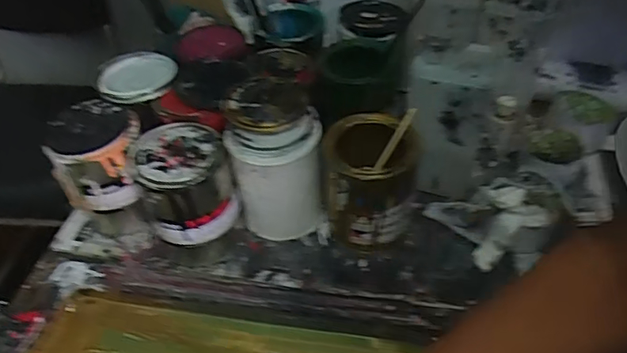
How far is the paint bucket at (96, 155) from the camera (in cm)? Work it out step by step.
Edge pixels: (91, 99), (92, 211)
Physical size: about 14.4 cm
Size in pixels = sqrt((92 - 91)^2 + (211 - 99)^2) = 112 px
Focal length: about 510 px
Depth = focal length * physical size / size in pixels = 510 * 14.4 / 112 = 65.6 cm
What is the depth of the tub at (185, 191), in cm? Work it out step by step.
Edge pixels: (167, 123), (200, 244)
Physical size: about 15.1 cm
Size in pixels = sqrt((200 - 167)^2 + (244 - 123)^2) = 125 px
Depth = focal length * physical size / size in pixels = 510 * 15.1 / 125 = 61.6 cm
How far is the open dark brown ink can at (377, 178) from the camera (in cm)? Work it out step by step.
Edge pixels: (371, 113), (371, 247)
Physical size: about 16.5 cm
Size in pixels = 247 - 113 = 134 px
Depth = focal length * physical size / size in pixels = 510 * 16.5 / 134 = 62.8 cm
